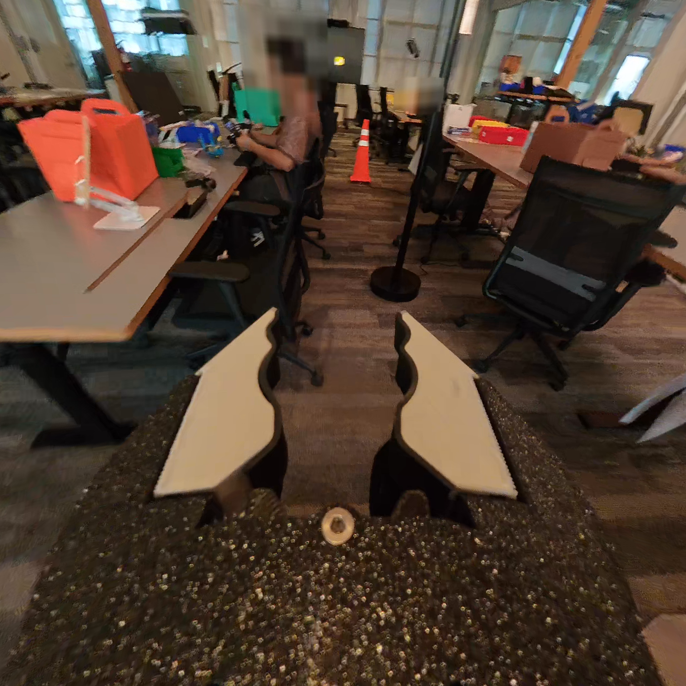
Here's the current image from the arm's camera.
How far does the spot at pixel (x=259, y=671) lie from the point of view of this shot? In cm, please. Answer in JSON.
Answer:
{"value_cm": 3.7}
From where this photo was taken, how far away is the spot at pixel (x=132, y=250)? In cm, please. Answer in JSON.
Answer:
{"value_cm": 99.2}
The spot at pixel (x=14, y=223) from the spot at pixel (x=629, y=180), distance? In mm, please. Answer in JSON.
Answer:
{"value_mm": 2160}
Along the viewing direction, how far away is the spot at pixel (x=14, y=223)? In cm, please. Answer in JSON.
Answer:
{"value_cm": 106.3}
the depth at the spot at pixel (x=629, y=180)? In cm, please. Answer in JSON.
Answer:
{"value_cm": 94.4}
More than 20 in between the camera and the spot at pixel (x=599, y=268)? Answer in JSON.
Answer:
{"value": true}
